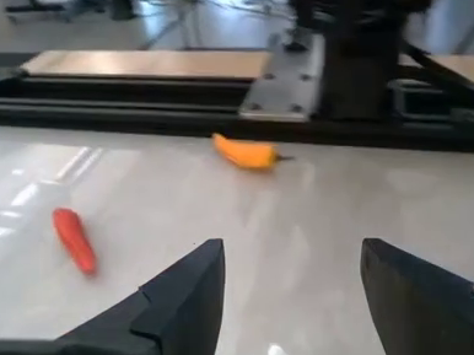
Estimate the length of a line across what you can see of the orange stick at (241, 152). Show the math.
Physical span ≈ 4.4 cm
Edges: (215, 148), (276, 159)
Span in pixels = √((276 − 215)² + (159 − 148)²) = 62 px
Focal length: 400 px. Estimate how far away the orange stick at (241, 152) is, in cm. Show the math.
Distance from the camera = focal length × physical span / span in pixels = 400 × 4.4 / 62 = 28.4 cm
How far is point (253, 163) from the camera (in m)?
0.265
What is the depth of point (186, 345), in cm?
7.0
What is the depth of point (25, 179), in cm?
28.3
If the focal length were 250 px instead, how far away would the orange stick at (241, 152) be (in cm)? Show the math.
Distance from the camera = focal length × physical span / span in pixels = 250 × 4.4 / 62 = 17.7 cm
